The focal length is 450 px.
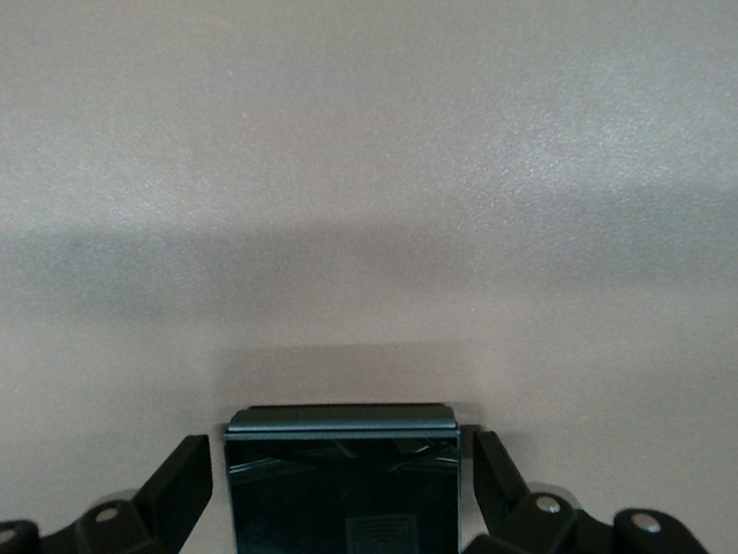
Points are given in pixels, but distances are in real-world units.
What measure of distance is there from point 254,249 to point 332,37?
0.068m

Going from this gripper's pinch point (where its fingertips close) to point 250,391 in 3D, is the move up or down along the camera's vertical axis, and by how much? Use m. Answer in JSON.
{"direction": "up", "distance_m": 0.022}

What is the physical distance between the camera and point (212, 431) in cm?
15.1

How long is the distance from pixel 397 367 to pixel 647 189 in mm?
94

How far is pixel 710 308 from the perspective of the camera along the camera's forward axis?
137 mm

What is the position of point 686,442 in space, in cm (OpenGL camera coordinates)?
(10.2, -5.3, -14.4)

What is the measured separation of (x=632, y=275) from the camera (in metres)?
0.137

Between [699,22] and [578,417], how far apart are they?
0.401 ft

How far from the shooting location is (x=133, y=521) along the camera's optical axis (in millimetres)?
101

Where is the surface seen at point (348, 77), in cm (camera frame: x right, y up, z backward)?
(-0.7, 6.0, -13.2)

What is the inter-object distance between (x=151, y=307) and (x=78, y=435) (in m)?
0.054

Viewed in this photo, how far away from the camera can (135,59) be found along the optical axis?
5.28 inches

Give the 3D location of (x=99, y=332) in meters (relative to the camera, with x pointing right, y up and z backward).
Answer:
(-0.091, -0.018, -0.147)

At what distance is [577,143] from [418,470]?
0.355ft

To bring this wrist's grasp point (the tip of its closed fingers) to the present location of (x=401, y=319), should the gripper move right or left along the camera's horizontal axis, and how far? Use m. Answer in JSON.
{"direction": "right", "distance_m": 0.020}

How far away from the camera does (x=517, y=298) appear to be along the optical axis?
0.458 feet

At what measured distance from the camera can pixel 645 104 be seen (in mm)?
130

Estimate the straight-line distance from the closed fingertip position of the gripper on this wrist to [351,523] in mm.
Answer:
33

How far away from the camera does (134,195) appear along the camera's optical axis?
0.140 meters

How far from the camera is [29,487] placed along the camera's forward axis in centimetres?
15.7

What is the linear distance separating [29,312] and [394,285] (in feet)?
0.400

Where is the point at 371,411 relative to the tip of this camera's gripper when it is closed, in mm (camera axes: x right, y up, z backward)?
(11, 17, 21)
